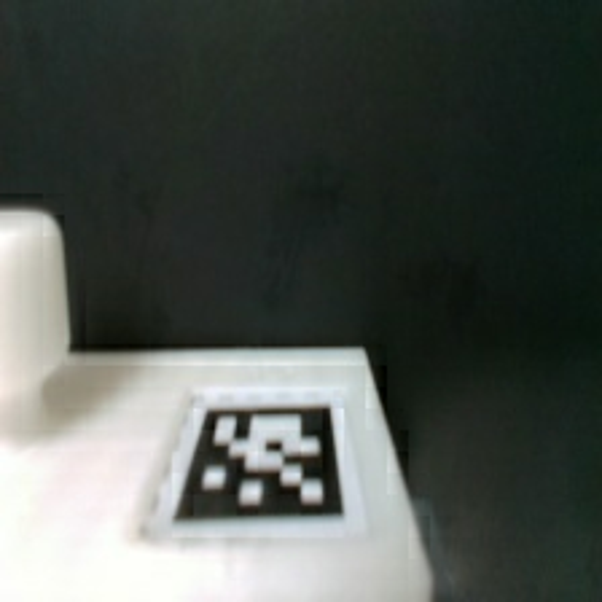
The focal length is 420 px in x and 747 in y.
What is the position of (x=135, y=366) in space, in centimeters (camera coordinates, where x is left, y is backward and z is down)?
(3.2, -8.1, 0.8)

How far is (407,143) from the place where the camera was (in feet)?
0.26

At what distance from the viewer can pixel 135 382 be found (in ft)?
0.25

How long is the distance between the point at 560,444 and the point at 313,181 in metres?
0.06

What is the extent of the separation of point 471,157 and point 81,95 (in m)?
0.07

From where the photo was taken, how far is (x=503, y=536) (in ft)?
0.30

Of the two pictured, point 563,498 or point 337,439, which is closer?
point 337,439

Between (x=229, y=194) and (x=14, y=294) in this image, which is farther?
(x=229, y=194)

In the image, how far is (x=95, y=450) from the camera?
0.209 feet

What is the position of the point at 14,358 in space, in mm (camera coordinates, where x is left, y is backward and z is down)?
(42, -61, 5)

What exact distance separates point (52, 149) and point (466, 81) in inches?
3.04

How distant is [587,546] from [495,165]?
52 mm

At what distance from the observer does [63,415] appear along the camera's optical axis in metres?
0.07

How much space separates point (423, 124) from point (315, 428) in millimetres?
38

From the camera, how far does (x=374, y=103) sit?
0.08 meters

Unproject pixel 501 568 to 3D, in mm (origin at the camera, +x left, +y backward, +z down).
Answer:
(-42, -92, 33)

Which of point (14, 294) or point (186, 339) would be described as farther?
point (186, 339)

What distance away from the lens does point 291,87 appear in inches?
3.07

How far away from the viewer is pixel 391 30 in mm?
76

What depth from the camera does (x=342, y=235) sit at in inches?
3.23

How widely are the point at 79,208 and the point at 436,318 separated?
0.231 feet
